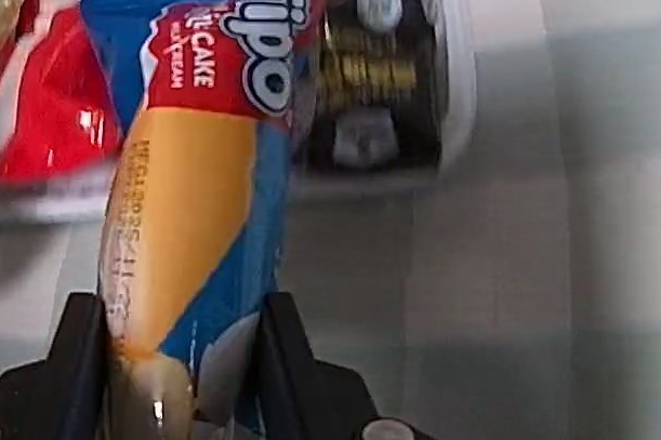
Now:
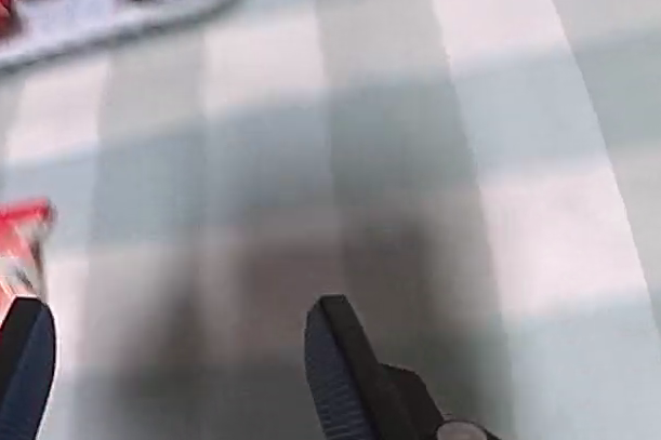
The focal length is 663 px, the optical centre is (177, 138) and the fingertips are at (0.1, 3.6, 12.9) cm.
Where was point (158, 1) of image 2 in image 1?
[351, 172]
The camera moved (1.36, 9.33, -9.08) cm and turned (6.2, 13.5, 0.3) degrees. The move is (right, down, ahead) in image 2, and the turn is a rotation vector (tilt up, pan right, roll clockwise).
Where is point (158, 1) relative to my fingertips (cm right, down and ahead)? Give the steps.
Match in image 1: (351, 172)
Lens distortion: small
Without the rotation = (351, 172) rotated by (-6.2, -13.5, -0.3) degrees = (192, 242)
Shift in y = 242 - 1 = 241 px
Pixels from centre = 242 - 138 = 104 px
Depth = (focal length · move down - pixels from centre · move ahead) / shift = (663 · 9.33 - 104 · (-9.08)) / 241 = (6185.79 - (-944.32)) / 241 = 7130.11 / 241 = 29.6 cm
Right of the camera = (x - centre x) · depth / focal length = (158 - 177) · 29.6 / 663 = -0.8 cm
Down from the camera = (y - centre y) · depth / focal length = (1 - 138) · 29.6 / 663 = -6.1 cm
From the fingertips = (right, down, depth) - fingertips = (-0.8, -6.1, 29.6) - (0.1, 3.6, 12.9) = (-0.9, -9.7, 16.7) cm
If I closed now, would that point be between the fingertips? no
